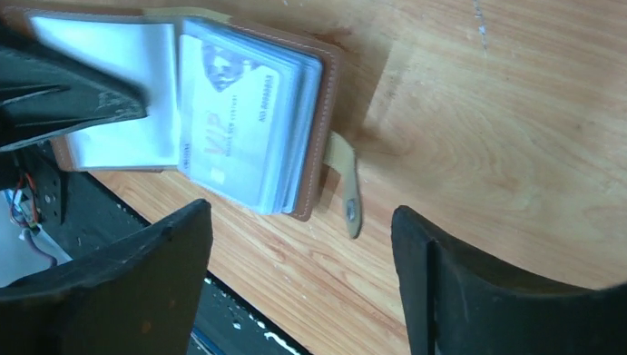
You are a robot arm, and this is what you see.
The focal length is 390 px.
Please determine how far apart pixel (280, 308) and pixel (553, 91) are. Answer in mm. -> 214 millimeters
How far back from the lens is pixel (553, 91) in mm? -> 153 millimeters
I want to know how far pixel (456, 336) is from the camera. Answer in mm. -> 82 millimeters
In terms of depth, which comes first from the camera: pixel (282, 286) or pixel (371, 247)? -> pixel (371, 247)
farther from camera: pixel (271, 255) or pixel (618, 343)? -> pixel (271, 255)
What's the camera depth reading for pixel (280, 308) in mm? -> 278 millimeters
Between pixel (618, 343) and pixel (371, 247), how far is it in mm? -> 180 millimeters
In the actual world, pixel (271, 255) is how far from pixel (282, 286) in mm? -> 23 millimeters
